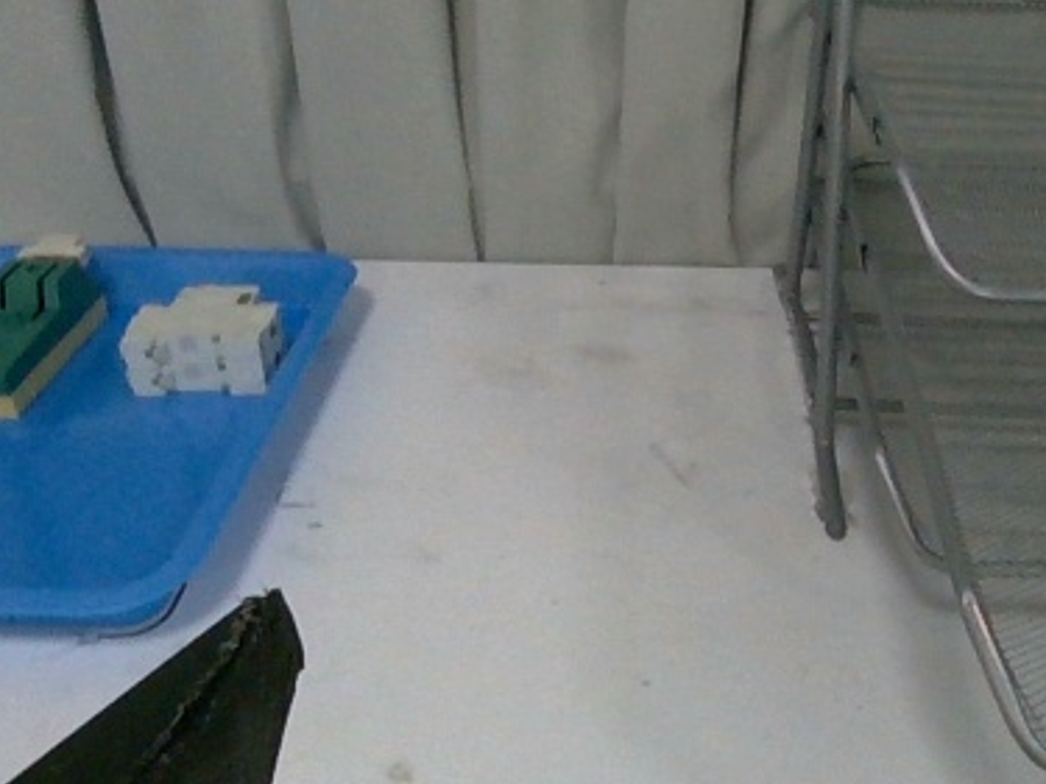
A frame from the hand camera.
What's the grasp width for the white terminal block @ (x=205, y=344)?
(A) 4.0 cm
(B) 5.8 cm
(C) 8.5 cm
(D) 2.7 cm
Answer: (C) 8.5 cm
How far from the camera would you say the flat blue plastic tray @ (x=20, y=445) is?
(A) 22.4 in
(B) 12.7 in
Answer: (A) 22.4 in
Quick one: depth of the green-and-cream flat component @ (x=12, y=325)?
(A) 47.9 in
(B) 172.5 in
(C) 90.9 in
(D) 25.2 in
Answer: (D) 25.2 in
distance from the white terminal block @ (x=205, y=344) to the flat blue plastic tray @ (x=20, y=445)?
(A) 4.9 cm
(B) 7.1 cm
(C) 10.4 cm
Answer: (C) 10.4 cm
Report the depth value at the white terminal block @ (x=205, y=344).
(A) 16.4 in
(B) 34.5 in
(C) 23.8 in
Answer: (C) 23.8 in
